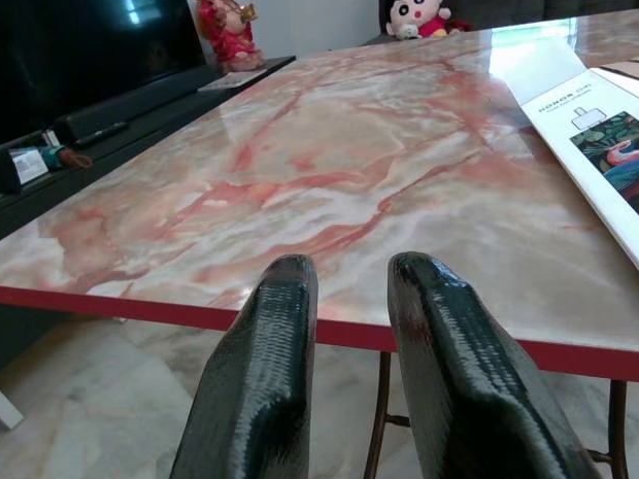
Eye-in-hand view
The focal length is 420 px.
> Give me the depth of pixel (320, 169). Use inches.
15.1 inches
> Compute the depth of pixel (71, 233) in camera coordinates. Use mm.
372 millimeters
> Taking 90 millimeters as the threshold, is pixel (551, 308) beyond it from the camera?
Yep
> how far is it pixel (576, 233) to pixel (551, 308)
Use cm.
6.7 centimeters
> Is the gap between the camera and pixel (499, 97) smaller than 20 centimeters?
Nope
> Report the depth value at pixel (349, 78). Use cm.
67.4 centimeters
